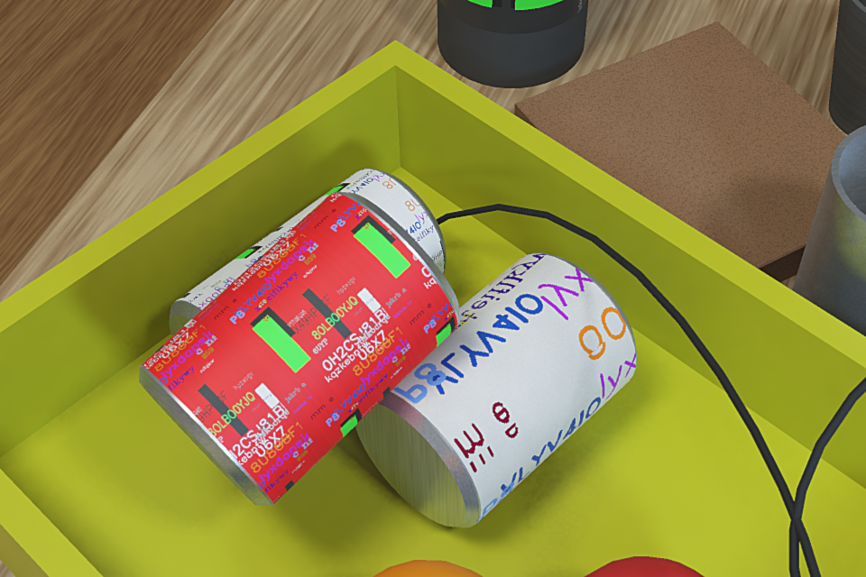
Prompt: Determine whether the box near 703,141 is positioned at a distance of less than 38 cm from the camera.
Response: No

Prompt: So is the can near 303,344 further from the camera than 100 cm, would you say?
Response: No

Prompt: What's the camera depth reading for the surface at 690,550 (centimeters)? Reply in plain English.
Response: About 56.2 cm.

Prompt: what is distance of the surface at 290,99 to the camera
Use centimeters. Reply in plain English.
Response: The camera is 75.3 cm from the surface at 290,99.

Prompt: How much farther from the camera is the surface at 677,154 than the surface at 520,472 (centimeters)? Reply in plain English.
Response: by 14.3 cm

